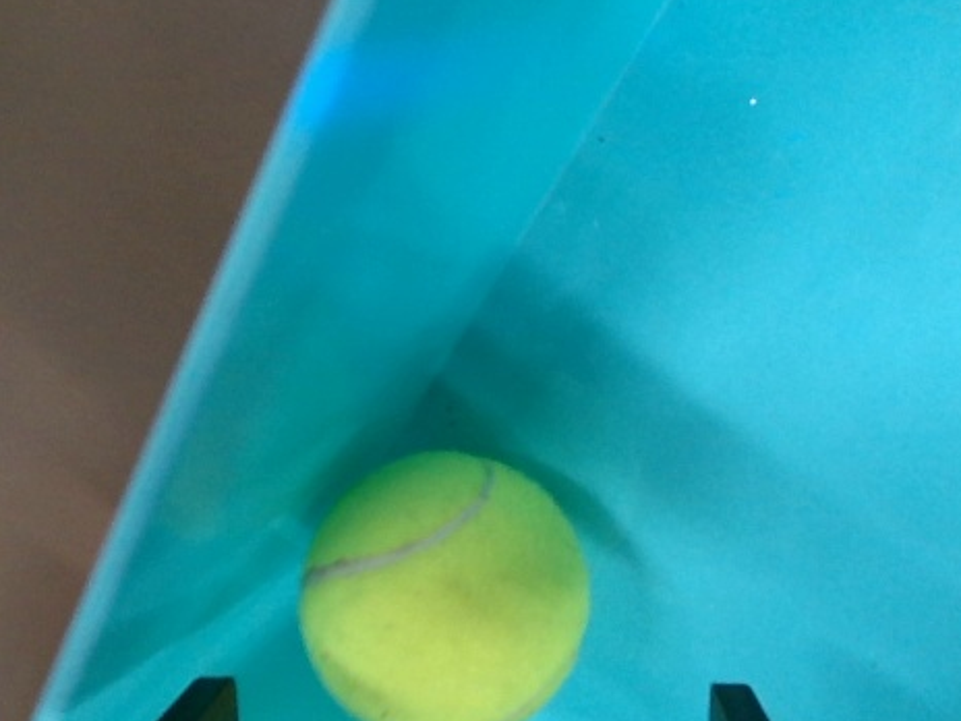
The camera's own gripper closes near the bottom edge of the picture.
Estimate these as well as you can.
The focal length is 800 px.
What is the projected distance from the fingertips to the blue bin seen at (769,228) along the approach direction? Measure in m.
0.009 meters
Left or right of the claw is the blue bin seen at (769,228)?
Right
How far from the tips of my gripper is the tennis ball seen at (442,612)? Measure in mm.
21 millimeters
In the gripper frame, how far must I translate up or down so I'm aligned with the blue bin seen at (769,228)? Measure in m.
Up: 0.096 meters
